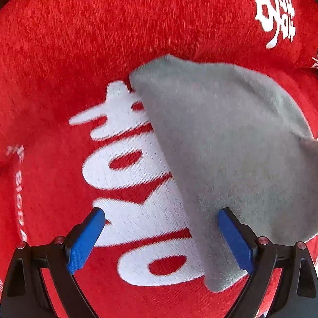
How much is the distance from the small grey fleece garment seen at [233, 151] to the red blanket seen at [61, 73]?
Answer:
Close to 26.7 centimeters.
What's the depth to the red blanket seen at [61, 73]?
Answer:
17.2 centimeters or so.
camera to the small grey fleece garment seen at [233, 151] distance pls
Answer:
I'd say 15.2 centimeters.
Given pixel [137, 73] and pixel [268, 121], return the one farther from the camera.
Answer:
Pixel [137, 73], by depth.
What distance separates pixel [107, 104] from the camera?
Answer:
25.8 centimeters.
Tell me whether pixel [194, 54] is closer to the camera than pixel [148, 270].
Answer:
Nope
is the camera less than 9 centimeters away from pixel [141, 187]
Answer:
Nope
Please give distance of pixel [260, 205] from pixel [141, 187].
Answer:
Close to 15.1 centimeters.
